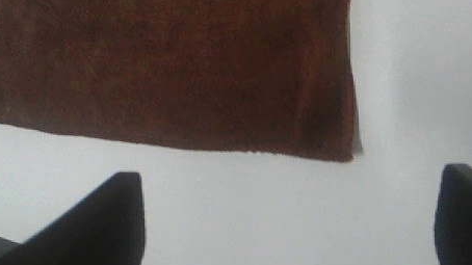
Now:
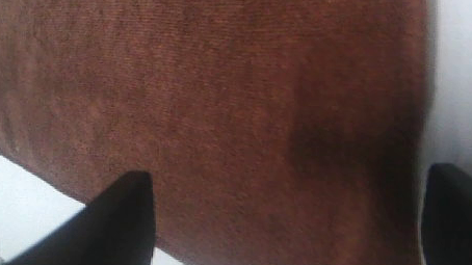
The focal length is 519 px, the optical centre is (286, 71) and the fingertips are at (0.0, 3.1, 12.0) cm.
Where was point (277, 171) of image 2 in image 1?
[256, 51]
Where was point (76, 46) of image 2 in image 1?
[79, 1]
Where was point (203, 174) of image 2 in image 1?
[197, 73]
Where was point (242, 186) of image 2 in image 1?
[229, 72]
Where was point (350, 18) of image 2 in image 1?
out of view
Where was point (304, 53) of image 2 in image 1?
out of view
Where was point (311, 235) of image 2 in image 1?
[281, 88]
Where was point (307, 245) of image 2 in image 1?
[278, 96]
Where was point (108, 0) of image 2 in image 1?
out of view
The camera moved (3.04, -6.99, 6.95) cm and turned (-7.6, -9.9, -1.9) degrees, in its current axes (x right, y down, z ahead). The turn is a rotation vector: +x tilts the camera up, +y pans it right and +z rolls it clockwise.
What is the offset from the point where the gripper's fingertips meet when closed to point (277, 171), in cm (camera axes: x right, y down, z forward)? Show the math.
In image 1: (256, 51)
Lens distortion: small
With the camera's turn undone = (256, 51) rotated by (7.6, 9.9, 1.9) degrees = (348, -19)
Parallax in y = -19 - 171 = -190 px
Pixels from centre = -19 - 71 = -90 px
Depth = (focal length * move down - pixels from centre * move ahead) / parallax = (519 * (-6.99) - (-90) * 6.95) / (-190) = (-3627.81 - (-625.5)) / (-190) = -3002.31 / (-190) = 15.8 cm
Right of the camera = (x - centre x) * depth / focal length = (277 - 286) * 15.8 / 519 = -0.3 cm
Down from the camera = (y - centre y) * depth / focal length = (171 - 71) * 15.8 / 519 = 3.0 cm
From the fingertips = (right, down, depth) - fingertips = (-0.3, 3.0, 15.8) - (0.0, 3.1, 12.0) = (-0.3, -0.1, 3.8) cm
Between the fingers? no
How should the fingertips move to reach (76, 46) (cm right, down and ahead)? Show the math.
In image 1: (79, 1)
Lens distortion: small
With the camera's turn undone = (79, 1) rotated by (7.6, 9.9, 1.9) degrees = (177, -71)
Parallax in y = -71 - 46 = -117 px
Pixels from centre = -71 - 71 = -142 px
Depth = (focal length * move down - pixels from centre * move ahead) / parallax = (519 * (-6.99) - (-142) * 6.95) / (-117) = (-3627.81 - (-986.9)) / (-117) = -2640.91 / (-117) = 22.6 cm
Right of the camera = (x - centre x) * depth / focal length = (76 - 286) * 22.6 / 519 = -9.1 cm
Down from the camera = (y - centre y) * depth / focal length = (46 - 71) * 22.6 / 519 = -1.1 cm
From the fingertips = (right, down, depth) - fingertips = (-9.1, -1.1, 22.6) - (0.0, 3.1, 12.0) = (-9.1, -4.2, 10.6) cm
Between the fingers? no
